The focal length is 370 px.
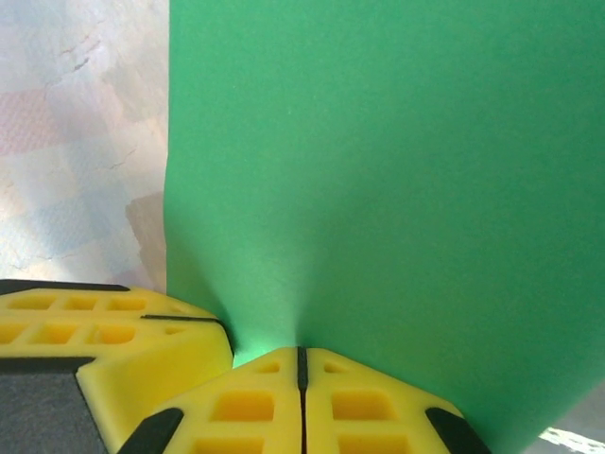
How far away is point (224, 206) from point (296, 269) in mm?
23

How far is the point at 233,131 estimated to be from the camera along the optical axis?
78 millimetres

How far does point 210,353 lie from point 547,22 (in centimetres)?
9.7

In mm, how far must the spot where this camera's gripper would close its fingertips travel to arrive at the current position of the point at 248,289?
24

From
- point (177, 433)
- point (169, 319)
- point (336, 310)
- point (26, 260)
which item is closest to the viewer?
point (177, 433)

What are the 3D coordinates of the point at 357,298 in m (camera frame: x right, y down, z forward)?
(0.012, 0.014, 0.076)

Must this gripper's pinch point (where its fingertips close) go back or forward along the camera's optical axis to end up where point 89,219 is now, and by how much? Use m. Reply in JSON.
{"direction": "forward", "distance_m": 0.037}

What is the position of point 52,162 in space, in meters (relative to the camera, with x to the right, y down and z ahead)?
(-0.085, -0.023, 0.128)

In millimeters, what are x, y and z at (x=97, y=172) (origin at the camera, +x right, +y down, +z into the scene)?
(-62, -17, 114)

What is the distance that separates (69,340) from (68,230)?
73 mm

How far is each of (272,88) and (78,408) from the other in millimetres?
74

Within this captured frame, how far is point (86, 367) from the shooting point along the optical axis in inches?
2.93

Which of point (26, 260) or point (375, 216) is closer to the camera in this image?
point (375, 216)

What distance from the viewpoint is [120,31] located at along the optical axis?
0.279 feet

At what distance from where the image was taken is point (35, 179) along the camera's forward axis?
141 millimetres

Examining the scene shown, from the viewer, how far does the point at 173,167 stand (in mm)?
93

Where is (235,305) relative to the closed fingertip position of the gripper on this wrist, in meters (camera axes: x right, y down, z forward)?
(-0.018, -0.014, 0.008)

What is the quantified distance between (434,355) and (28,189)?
160 millimetres

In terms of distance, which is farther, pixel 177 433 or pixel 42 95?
pixel 42 95

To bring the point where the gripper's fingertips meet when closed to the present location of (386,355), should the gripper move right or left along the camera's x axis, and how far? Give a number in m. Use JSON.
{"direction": "right", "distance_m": 0.017}

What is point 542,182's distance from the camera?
51 millimetres

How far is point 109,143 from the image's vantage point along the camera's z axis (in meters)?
0.104

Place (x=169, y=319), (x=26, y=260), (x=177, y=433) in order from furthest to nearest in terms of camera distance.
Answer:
(x=26, y=260), (x=169, y=319), (x=177, y=433)

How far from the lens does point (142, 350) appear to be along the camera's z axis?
0.083 m

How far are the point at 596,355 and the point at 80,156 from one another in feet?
0.444

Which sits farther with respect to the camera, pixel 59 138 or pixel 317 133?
pixel 59 138

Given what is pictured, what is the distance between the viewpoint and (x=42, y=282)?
0.377ft
